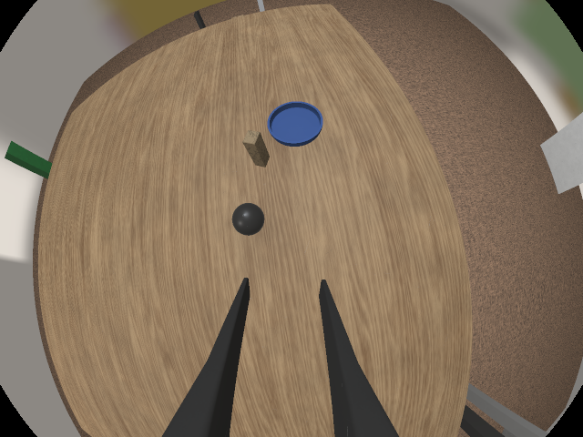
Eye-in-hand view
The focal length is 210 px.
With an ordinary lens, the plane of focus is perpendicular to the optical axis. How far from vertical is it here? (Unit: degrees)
76

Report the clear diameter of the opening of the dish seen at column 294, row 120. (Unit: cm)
8

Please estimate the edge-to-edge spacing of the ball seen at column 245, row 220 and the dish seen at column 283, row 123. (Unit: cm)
10

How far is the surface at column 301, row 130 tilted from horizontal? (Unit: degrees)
0

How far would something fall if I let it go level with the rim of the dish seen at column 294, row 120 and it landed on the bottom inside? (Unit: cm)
1

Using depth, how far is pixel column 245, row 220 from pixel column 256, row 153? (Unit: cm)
9

